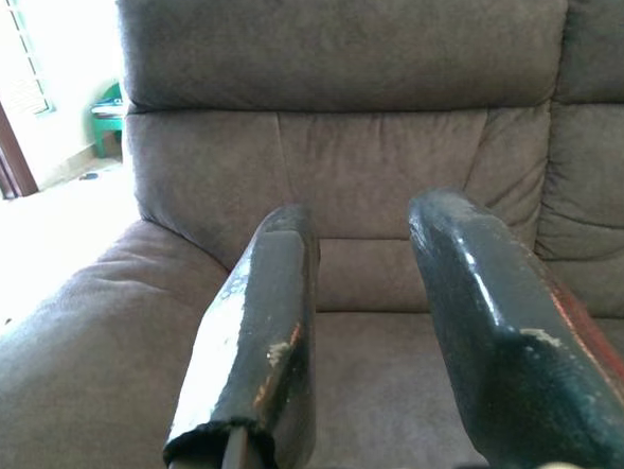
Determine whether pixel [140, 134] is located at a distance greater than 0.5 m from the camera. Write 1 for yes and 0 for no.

1

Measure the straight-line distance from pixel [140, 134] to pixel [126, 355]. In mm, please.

369 mm

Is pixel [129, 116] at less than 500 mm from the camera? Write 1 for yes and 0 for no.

0

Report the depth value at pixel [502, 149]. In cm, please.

63.4 cm

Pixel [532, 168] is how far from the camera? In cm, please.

63.6 cm

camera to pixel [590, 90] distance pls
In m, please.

0.603 m

